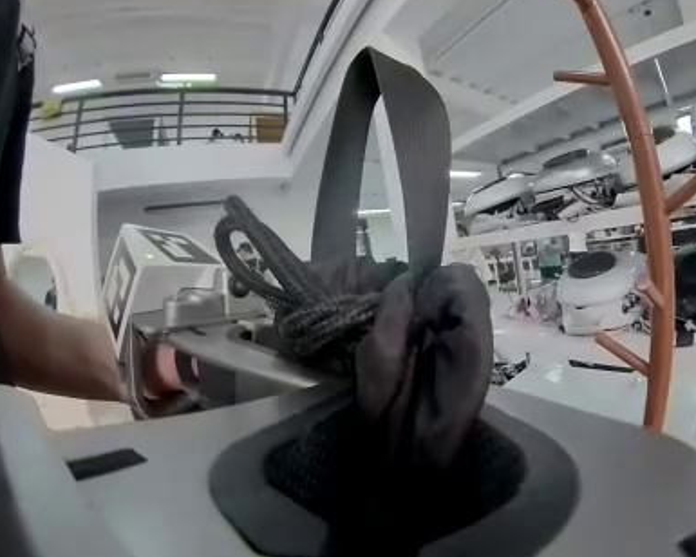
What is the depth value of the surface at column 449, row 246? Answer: 51 inches
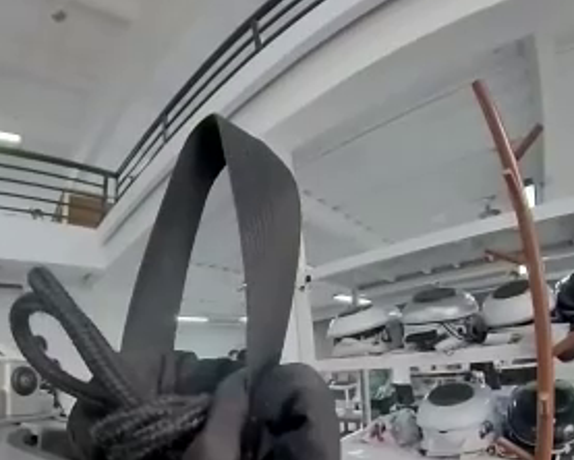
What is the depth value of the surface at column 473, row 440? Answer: 39 inches
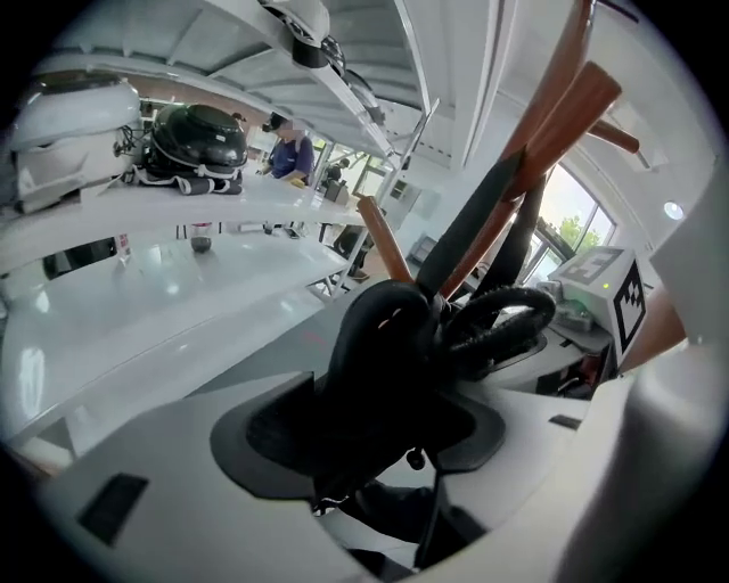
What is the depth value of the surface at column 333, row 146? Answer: 46 inches
